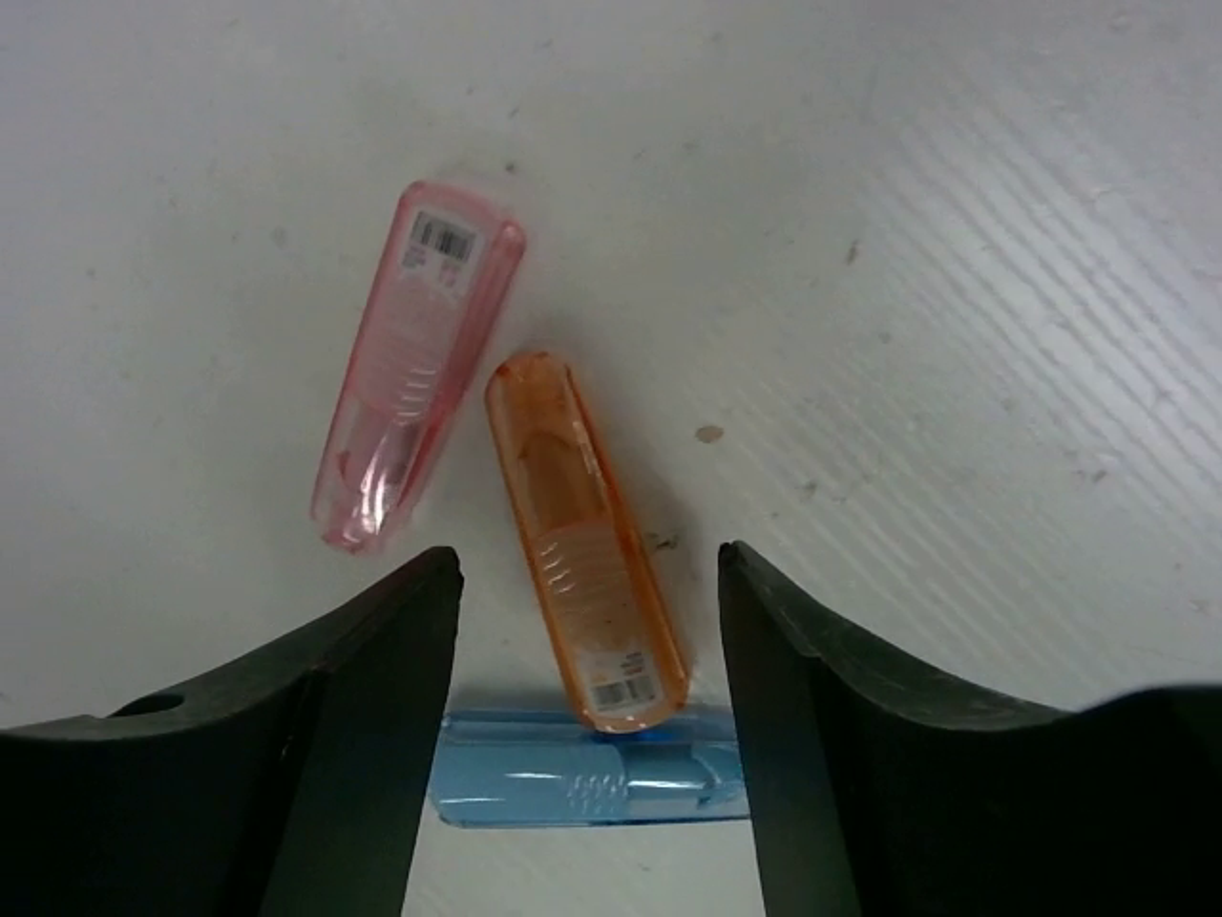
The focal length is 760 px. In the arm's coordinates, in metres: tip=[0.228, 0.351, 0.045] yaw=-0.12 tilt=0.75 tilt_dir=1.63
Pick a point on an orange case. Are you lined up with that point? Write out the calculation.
Orange case: pixel (577, 537)
Spot straight below the gripper: (595, 551)
Offset right in the picture ≈ -0.004 m
Offset up in the picture ≈ 0.003 m
Picture right, in the arm's axes = (cos(yaw), sin(yaw)) = (cos(-0.12), sin(-0.12)) = (0.993, -0.120)
Picture up, in the arm's axes = (-sin(yaw), cos(yaw)) = (0.120, 0.993)
Move = offset right · picture right + offset up · picture up = -0.004 · (0.993, -0.120) + 0.003 · (0.120, 0.993) = (-0.004, 0.003) m
Target = tip + move = (0.228, 0.351) + (-0.004, 0.003) = (0.224, 0.354) m
Distance to move = √((-0.004)² + 0.003²) = 0.005 m
Lined up (within 0.02 m)? 0.005 < 0.02, so yes
